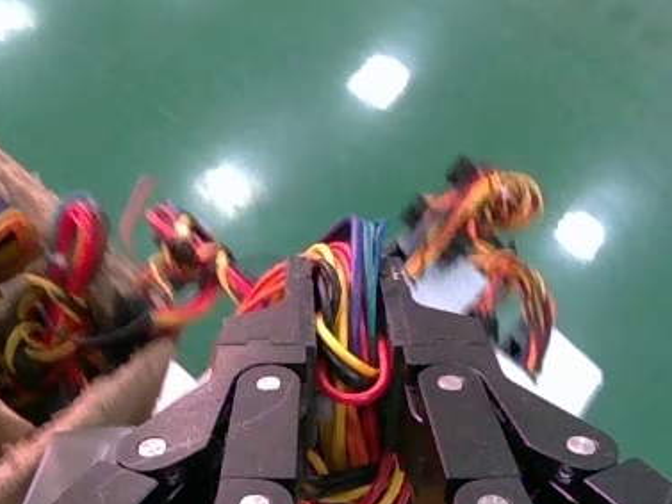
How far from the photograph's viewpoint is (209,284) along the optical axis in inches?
16.59

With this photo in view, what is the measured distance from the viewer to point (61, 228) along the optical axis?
1.390ft

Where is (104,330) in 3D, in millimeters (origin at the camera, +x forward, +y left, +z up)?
(412, 125, -42)

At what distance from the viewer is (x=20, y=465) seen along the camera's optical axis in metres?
0.345

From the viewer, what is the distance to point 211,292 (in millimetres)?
421

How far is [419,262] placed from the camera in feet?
1.578

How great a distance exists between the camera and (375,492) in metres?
0.145

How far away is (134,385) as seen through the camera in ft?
1.319

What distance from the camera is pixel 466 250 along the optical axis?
50.5cm

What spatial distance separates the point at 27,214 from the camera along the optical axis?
1.428 feet
